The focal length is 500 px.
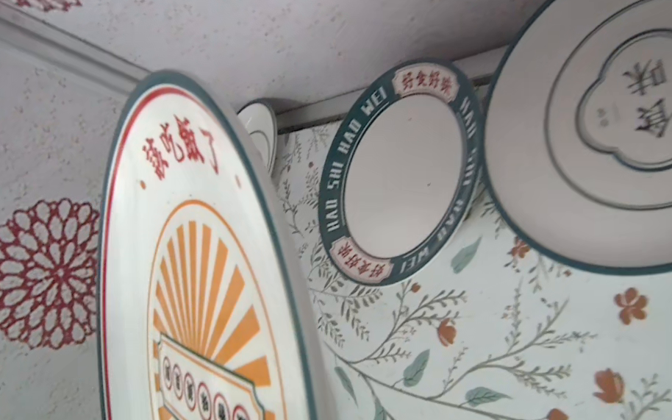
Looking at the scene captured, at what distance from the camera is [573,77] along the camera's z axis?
12.08 inches

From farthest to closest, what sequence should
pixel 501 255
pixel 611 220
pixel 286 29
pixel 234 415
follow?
pixel 286 29
pixel 501 255
pixel 611 220
pixel 234 415

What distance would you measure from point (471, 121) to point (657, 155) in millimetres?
123

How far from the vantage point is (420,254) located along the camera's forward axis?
361 mm

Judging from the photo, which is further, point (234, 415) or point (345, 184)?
point (345, 184)

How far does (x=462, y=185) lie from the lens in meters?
0.348

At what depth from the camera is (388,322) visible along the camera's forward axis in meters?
0.384

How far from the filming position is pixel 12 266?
570mm

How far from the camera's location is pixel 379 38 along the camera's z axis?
440 millimetres

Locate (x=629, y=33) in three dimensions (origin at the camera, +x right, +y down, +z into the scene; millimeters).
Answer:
(171, -97, 287)

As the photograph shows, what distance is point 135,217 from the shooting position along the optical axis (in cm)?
19.3

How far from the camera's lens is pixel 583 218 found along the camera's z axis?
27.8cm

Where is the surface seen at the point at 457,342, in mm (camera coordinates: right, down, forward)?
(81, 82, 333)

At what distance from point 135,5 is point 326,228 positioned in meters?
0.278

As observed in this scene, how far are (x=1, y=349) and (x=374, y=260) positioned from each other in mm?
459

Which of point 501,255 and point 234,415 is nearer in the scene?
point 234,415

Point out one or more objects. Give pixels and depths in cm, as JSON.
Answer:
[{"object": "orange sunburst", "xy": [195, 348], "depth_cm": 16.8}]

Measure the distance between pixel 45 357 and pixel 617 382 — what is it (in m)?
0.603
